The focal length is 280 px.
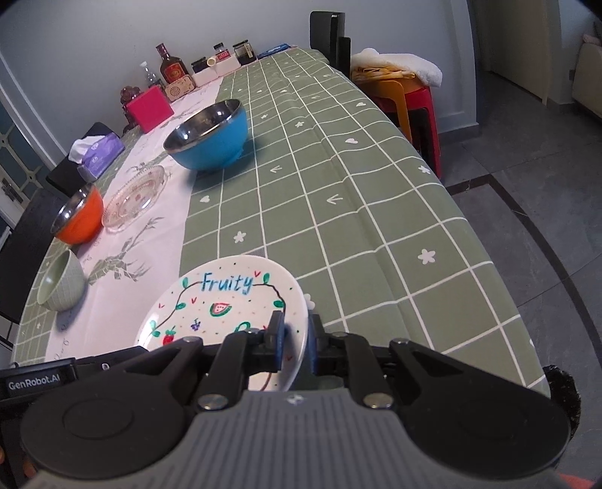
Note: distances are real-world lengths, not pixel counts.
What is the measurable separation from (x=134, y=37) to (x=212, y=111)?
92.1 centimetres

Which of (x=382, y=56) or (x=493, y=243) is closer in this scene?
(x=382, y=56)

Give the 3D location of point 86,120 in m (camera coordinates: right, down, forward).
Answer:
(-1.005, -0.635, 0.958)

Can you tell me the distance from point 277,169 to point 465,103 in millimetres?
1458

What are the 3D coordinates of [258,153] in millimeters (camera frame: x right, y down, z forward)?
(-53, -139, 375)

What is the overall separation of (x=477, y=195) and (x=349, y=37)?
0.907 meters

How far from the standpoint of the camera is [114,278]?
1.038ft

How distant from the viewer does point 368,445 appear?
0.138 ft

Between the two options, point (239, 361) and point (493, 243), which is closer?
point (239, 361)

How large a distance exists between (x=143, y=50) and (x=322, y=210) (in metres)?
1.166

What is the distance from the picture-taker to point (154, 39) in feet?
2.573

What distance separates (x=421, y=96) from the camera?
0.834 meters

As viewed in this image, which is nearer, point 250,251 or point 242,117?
point 250,251

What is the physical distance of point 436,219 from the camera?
8.21 inches

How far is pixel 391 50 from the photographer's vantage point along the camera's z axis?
3.200 feet

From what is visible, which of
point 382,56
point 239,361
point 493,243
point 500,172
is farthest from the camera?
point 500,172

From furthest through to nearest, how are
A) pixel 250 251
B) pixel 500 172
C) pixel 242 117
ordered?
pixel 500 172 > pixel 242 117 > pixel 250 251

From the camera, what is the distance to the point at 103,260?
357mm

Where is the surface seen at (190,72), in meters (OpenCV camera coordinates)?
(-0.431, -0.741, 0.919)

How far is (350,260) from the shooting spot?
21.5cm

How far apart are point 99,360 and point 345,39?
74.3cm

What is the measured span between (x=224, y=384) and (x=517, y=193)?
1.454m

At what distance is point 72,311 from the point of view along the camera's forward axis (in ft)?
1.028
